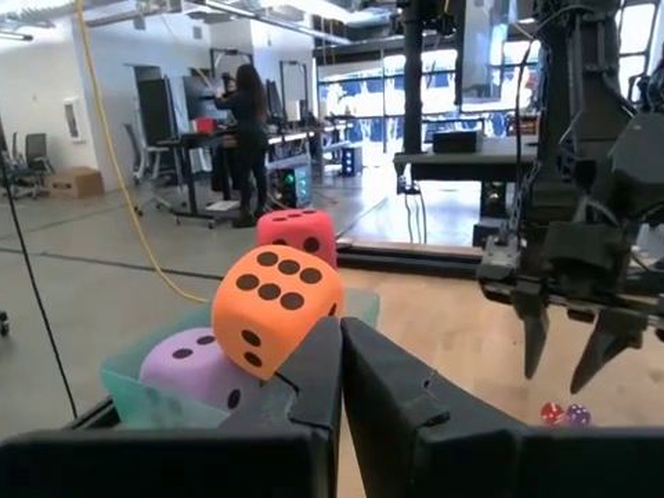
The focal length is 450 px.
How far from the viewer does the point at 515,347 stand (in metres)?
0.533

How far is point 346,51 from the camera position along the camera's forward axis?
4915 mm

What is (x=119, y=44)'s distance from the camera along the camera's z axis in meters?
5.120

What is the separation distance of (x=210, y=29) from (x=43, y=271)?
354.5cm

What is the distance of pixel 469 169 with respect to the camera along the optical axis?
3.623 ft

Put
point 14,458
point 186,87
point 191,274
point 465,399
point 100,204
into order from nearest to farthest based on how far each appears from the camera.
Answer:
point 14,458 → point 465,399 → point 191,274 → point 186,87 → point 100,204

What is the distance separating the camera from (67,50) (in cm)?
533.2

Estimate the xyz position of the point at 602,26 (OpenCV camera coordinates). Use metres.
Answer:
(0.293, -0.242, 0.510)

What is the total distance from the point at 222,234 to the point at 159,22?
294.7 centimetres

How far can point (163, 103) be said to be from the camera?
4243 millimetres

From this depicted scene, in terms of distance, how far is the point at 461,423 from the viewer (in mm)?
59

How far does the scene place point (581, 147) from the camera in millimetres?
482

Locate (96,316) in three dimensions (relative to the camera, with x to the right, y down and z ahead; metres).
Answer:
(-1.376, 0.391, 2.495)

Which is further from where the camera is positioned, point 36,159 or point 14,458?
point 36,159

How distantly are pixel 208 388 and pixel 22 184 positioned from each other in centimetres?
681.5

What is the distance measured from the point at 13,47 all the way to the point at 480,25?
6412mm

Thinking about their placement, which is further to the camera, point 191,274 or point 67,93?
point 67,93

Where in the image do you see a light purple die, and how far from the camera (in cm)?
[191,374], 35.1 cm
